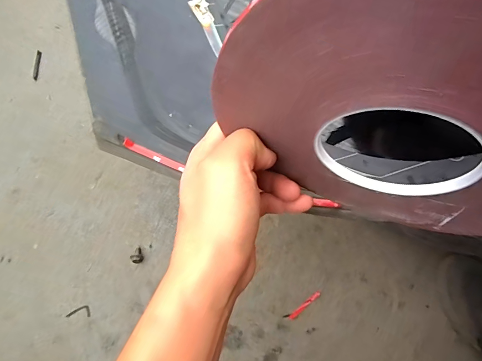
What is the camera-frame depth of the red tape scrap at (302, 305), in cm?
48.3
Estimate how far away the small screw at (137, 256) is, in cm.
49.4
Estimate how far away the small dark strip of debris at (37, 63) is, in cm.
59.4
